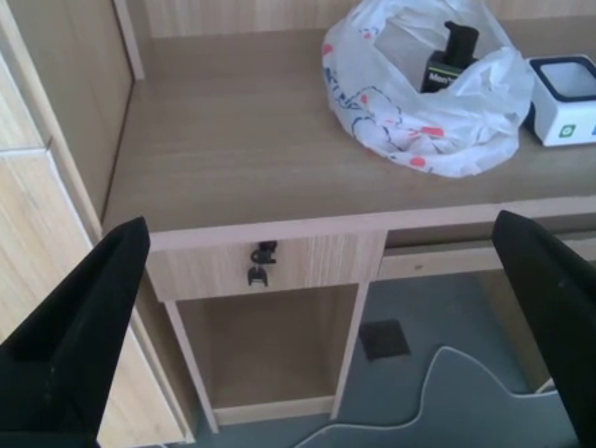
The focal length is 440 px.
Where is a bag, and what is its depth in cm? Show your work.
Position in the image: (444, 132)
Endpoints: (326, 87), (531, 87)
Size in the image = 531 - 326 = 205 px
Actual size ≈ 23.7 cm
Depth = focal length × actual size / size in the image = 440 × 23.7 / 205 = 50.9 cm
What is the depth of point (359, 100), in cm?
51.5
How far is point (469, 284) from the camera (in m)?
1.265
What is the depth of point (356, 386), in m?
1.095
